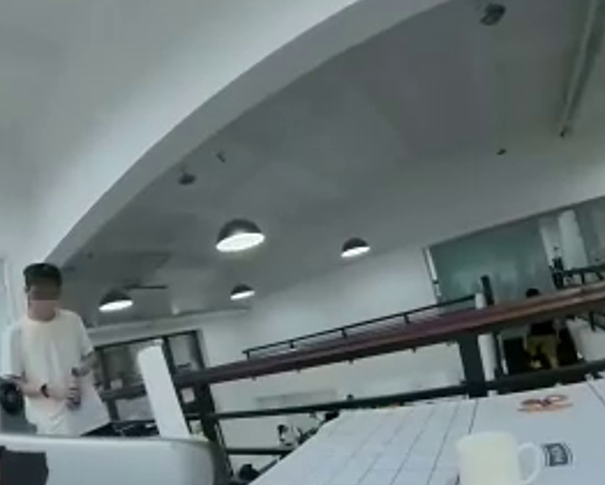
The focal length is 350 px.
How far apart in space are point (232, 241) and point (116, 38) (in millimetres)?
1980

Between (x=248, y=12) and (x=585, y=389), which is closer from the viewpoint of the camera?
(x=585, y=389)

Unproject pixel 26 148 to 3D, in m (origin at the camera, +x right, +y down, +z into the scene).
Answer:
(-2.321, -0.912, 2.616)

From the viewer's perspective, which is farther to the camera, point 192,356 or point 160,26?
point 192,356

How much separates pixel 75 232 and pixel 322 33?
6.480 feet

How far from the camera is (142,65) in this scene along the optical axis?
1.84 metres

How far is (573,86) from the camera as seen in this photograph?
316.7 cm

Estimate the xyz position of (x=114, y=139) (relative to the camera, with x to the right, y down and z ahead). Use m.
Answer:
(-1.068, -0.627, 1.924)

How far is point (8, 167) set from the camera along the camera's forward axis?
2.63 meters

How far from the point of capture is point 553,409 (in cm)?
58.6

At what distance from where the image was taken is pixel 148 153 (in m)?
1.72

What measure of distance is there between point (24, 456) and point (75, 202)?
2.54 meters

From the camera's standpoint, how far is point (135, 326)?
489.6 cm

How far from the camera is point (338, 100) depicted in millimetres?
3238

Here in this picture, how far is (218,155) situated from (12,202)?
6.419ft

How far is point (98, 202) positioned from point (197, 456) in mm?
2240

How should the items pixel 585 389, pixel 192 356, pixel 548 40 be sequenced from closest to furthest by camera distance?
pixel 585 389
pixel 548 40
pixel 192 356

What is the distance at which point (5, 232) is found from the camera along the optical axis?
8.358 feet

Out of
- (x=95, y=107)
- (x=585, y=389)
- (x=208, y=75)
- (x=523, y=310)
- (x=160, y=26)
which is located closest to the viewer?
(x=585, y=389)

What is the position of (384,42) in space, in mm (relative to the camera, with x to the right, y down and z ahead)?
(616, -1582, 2650)

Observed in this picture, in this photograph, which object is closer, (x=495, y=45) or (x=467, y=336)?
(x=467, y=336)

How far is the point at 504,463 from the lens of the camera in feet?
1.14

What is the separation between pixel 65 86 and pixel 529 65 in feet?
12.86
